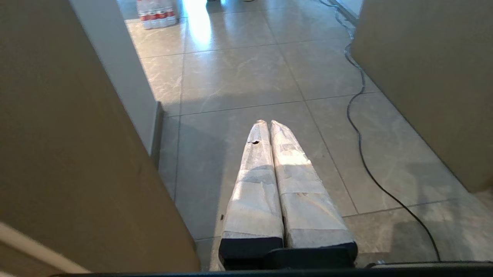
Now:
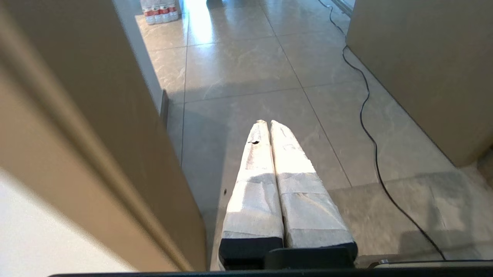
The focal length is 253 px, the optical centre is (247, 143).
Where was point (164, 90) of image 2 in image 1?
[159, 102]
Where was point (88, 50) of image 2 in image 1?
[35, 110]
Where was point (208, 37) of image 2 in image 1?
[207, 44]
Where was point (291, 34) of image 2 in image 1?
[293, 41]
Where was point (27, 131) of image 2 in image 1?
out of view
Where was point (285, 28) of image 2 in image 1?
[287, 35]
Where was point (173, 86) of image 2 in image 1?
[168, 97]
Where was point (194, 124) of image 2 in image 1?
[190, 139]
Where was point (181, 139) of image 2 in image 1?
[176, 156]
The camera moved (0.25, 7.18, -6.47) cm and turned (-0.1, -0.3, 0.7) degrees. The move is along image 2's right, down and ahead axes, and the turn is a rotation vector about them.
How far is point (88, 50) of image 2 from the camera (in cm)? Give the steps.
Same point in image 1: (35, 110)
Lens distortion: small
Corrected for the turn = (35, 110) rotated by (0.1, 0.3, -0.7) degrees = (37, 112)
Shift in y = 112 - 50 = 62 px
Pixels from centre = 112 - 143 = -31 px
Depth = (focal length · move down - pixels from centre · move ahead) / shift = (253 · 7.18 - (-31) · (-6.47)) / 62 = (1816.54 - 200.57) / 62 = 1615.97 / 62 = 26.1 cm
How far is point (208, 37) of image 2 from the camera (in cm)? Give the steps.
Same point in image 1: (207, 44)
Lens distortion: small
Corrected for the turn = (207, 44) rotated by (0.1, 0.3, -0.7) degrees = (207, 44)
Shift in y = 44 - 37 = 7 px, too small to triangulate
Depth by eye ≈ 175.0 cm
